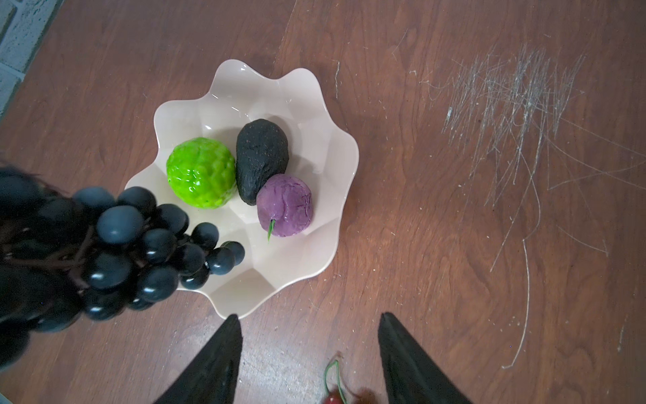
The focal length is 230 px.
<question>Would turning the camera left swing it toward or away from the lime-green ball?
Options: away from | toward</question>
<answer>toward</answer>
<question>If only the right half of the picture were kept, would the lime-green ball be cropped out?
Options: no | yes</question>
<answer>yes</answer>
